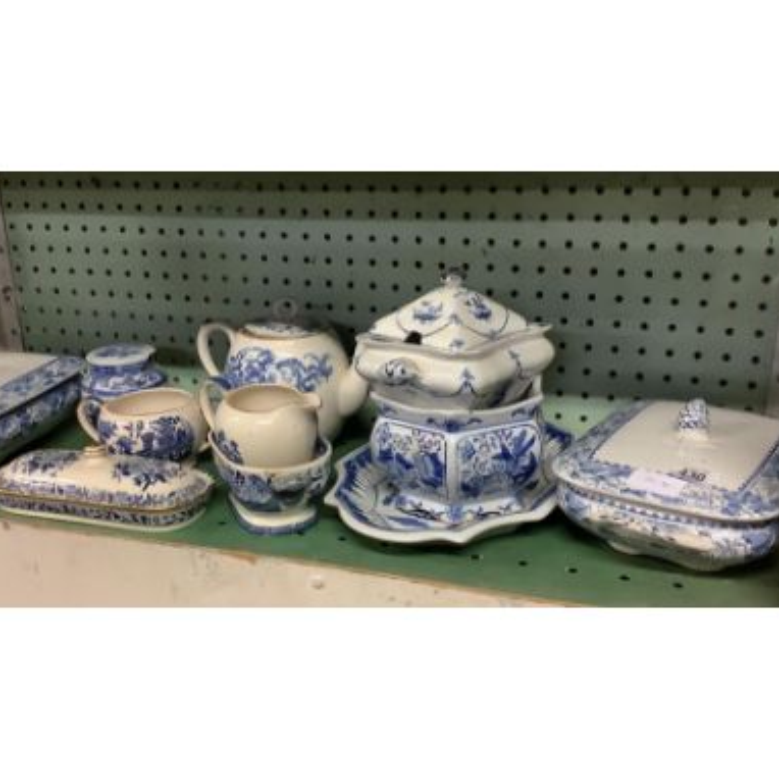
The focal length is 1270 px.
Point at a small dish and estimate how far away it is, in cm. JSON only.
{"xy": [425, 521], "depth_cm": 113.1}
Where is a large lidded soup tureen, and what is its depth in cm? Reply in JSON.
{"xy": [453, 351], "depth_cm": 108.0}
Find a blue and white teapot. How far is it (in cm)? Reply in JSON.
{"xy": [288, 361], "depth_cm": 124.1}
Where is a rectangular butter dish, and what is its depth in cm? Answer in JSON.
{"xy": [102, 488], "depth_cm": 116.9}
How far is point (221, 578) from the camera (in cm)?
113.6
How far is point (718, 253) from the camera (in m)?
1.195
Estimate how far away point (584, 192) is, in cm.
121.8
